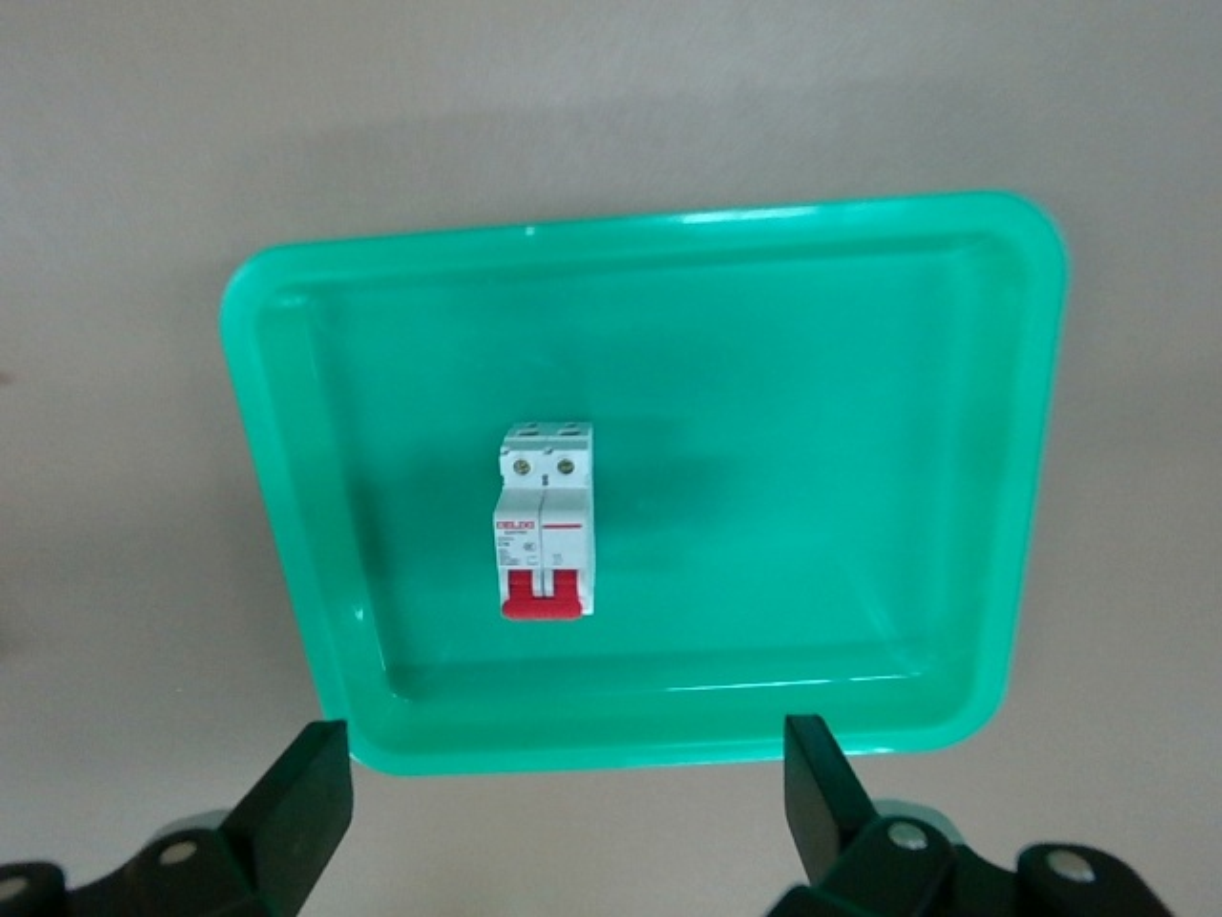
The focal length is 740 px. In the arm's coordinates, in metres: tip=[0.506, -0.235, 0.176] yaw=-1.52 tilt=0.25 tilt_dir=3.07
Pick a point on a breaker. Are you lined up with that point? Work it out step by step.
Breaker: at (545, 507)
Where the gripper would land: (596, 470)
Error right in the picture ≈ -0.019 m
Error up in the picture ≈ -0.005 m
Picture right, in the arm's axes = (cos(yaw), sin(yaw)) = (cos(-1.52), sin(-1.52)) = (0.051, -0.999)
Picture up, in the arm's axes = (-sin(yaw), cos(yaw)) = (0.999, 0.051)
Move = error right × picture right + error up × picture up = -0.019 × (0.051, -0.999) + (-0.005) × (0.999, 0.051) = (-0.006, 0.019) m
New position = tip + move = (0.506, -0.235) + (-0.006, 0.019) = (0.500, -0.216) m
Distance to move = √((-0.006)² + 0.019²) = 0.01992 m
Lined up (within 0.02 m)? 0.01992 < 0.02, so yes
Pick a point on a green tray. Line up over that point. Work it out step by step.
Green tray: at (812, 383)
Where the gripper would land: (596, 470)
Error right in the picture ≈ 0.094 m
Error up in the picture ≈ 0.030 m
Picture right, in the arm's axes = (cos(yaw), sin(yaw)) = (cos(-1.52), sin(-1.52)) = (0.051, -0.999)
Picture up, in the arm's axes = (-sin(yaw), cos(yaw)) = (0.999, 0.051)
Move = error right × picture right + error up × picture up = 0.094 × (0.051, -0.999) + 0.030 × (0.999, 0.051) = (0.035, -0.092) m
New position = tip + move = (0.506, -0.235) + (0.035, -0.092) = (0.541, -0.327) m
Distance to move = √(0.035² + (-0.092)²) = 0.098 m
Already lined up (within 0.02 m)? 0.098 ≥ 0.02, so no
